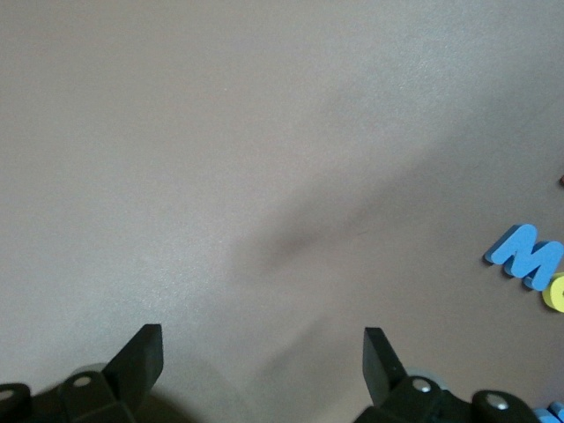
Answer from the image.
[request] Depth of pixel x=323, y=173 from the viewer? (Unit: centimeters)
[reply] 22.2 cm
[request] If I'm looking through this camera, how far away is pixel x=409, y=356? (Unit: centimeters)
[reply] 22.5 cm
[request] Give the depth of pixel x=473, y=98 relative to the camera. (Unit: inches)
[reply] 8.3 in
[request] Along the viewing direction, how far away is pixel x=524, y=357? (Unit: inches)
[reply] 8.7 in
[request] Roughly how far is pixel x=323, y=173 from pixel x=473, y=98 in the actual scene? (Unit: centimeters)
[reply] 10.4 cm
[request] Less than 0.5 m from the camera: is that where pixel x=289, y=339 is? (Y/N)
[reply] Y
